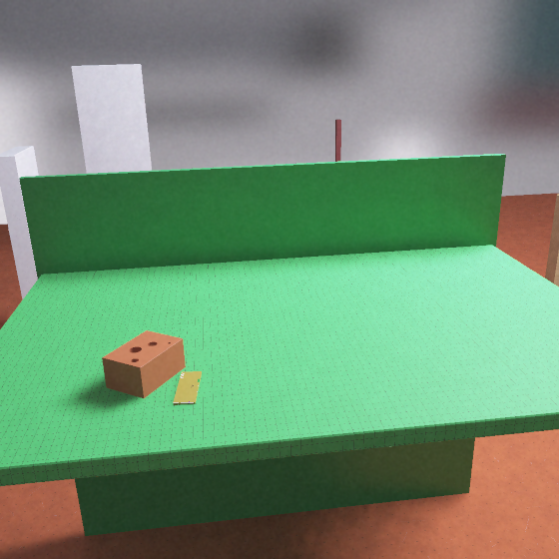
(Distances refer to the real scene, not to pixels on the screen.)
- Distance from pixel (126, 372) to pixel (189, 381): 10.1 cm
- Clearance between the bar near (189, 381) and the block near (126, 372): 0.8 cm
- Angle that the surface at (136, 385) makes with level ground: 90 deg
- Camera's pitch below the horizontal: 21 deg
